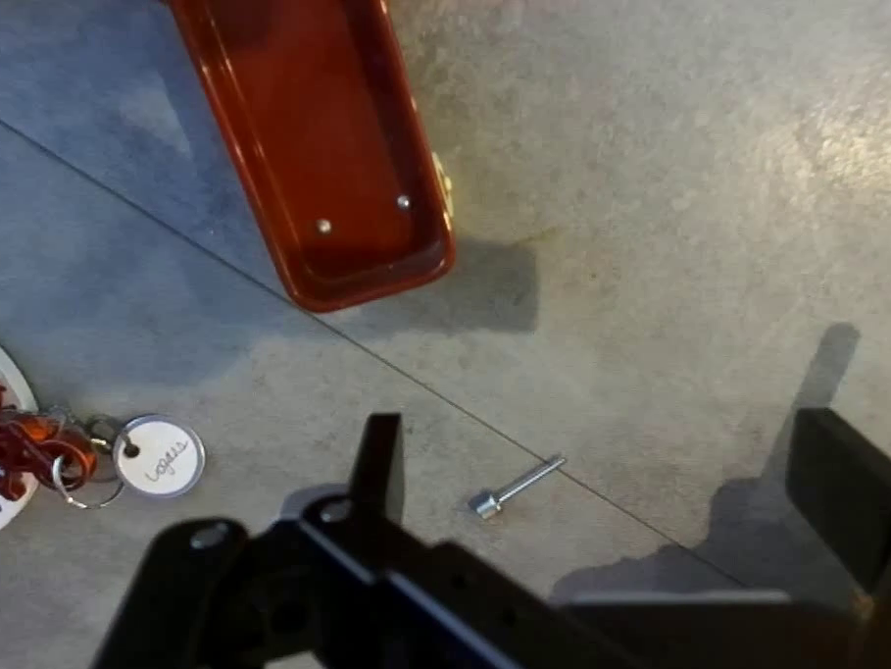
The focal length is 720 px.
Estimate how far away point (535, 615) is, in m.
0.085
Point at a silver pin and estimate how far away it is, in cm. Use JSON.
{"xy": [519, 486], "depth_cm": 27.1}
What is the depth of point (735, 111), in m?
0.222
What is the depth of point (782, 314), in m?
0.246
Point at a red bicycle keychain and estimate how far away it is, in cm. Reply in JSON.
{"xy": [16, 437], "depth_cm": 24.6}
